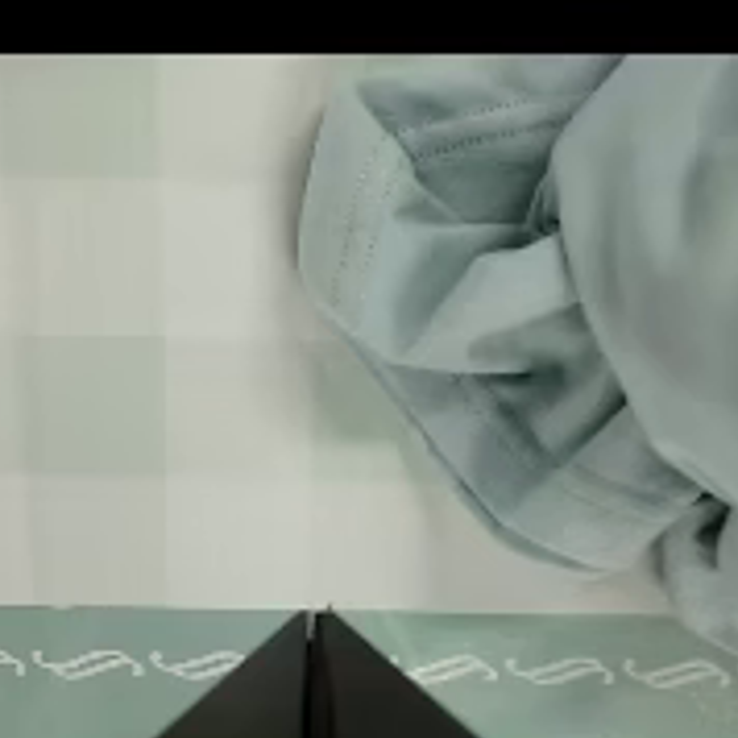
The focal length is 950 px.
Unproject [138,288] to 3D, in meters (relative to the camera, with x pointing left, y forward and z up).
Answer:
(0.063, 0.261, 0.022)

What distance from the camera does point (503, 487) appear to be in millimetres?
270

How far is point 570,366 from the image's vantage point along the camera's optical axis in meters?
0.26

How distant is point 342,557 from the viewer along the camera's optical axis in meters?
0.29

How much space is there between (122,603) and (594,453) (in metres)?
0.15

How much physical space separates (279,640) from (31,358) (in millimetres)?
133

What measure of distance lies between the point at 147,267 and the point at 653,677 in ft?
0.66

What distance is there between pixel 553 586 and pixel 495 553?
2.2 centimetres

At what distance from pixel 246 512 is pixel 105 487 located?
4.2 cm

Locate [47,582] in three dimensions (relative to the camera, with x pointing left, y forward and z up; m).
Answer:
(0.098, 0.281, -0.065)

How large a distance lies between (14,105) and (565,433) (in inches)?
6.68

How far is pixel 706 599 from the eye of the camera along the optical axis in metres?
0.28

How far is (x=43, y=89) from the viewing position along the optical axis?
0.25 m

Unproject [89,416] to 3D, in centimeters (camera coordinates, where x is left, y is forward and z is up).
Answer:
(8.1, 27.0, -1.4)

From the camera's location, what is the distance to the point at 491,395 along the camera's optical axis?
10.62 inches

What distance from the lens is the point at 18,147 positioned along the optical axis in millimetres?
250

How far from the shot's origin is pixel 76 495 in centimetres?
27.5

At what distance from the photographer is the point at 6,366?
264 mm
